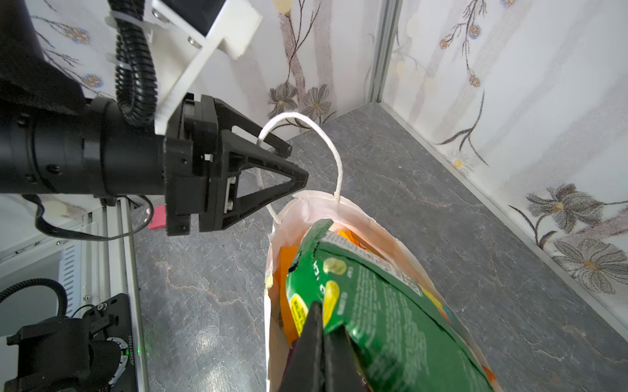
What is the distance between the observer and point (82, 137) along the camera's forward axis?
121mm

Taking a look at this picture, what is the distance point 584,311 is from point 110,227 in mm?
939

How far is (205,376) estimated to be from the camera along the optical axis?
0.357 meters

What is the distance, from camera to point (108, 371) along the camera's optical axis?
1.088 feet

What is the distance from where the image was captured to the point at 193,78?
0.423ft

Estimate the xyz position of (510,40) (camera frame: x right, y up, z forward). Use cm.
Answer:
(31.9, 23.5, 37.6)

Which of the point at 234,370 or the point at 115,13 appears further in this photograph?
the point at 234,370

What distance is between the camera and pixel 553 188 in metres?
0.410

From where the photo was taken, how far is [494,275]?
42.0 cm

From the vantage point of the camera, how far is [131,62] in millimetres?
112

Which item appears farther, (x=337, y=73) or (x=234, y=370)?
(x=337, y=73)

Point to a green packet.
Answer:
(391,305)

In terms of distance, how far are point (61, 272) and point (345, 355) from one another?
0.656m

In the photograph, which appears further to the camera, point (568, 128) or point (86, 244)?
point (86, 244)

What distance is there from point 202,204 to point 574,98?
52.2cm

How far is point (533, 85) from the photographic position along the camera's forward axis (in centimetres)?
37.6

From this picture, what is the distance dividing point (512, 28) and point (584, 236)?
366 mm

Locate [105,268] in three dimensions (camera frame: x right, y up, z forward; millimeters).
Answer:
(-435, -151, 444)
